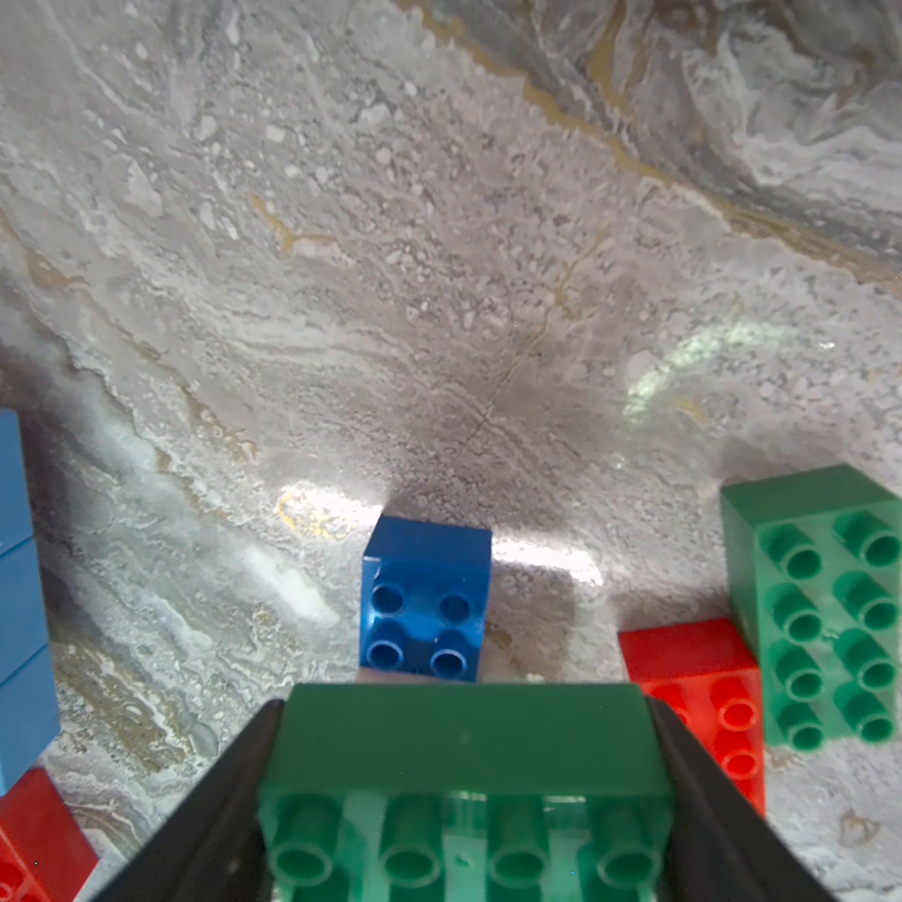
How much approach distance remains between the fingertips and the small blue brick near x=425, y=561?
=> About 3.6 centimeters.
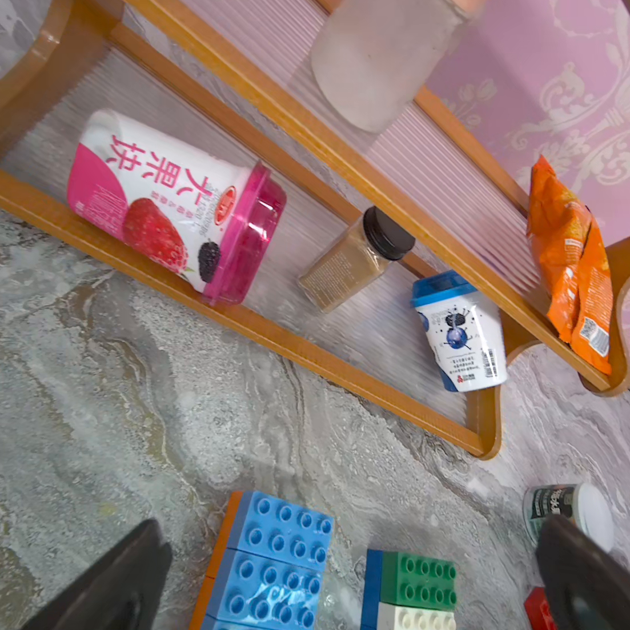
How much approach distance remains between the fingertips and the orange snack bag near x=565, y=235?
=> About 23.0 centimeters.
